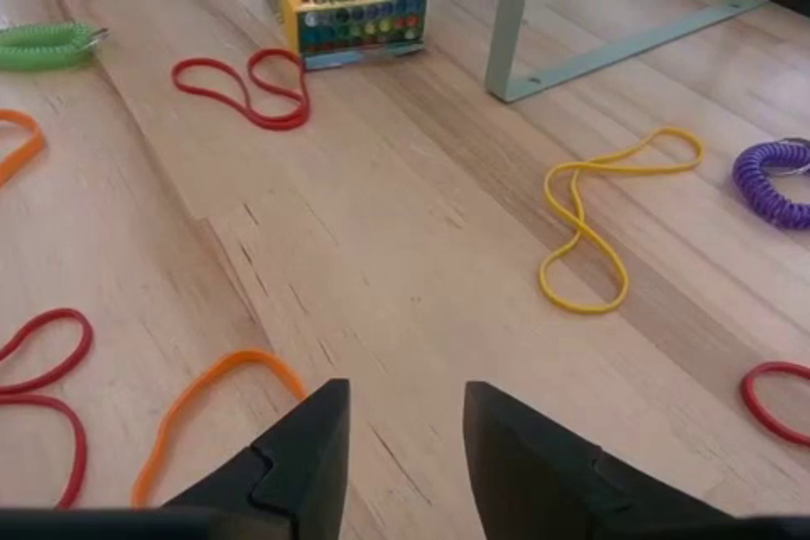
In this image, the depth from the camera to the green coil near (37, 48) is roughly 297 millimetres.
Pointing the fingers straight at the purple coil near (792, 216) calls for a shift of 160 millimetres to the right and 14 millimetres up.
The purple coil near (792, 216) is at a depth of 216 millimetres.
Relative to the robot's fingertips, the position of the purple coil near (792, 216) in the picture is higher.
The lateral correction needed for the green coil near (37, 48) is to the left.
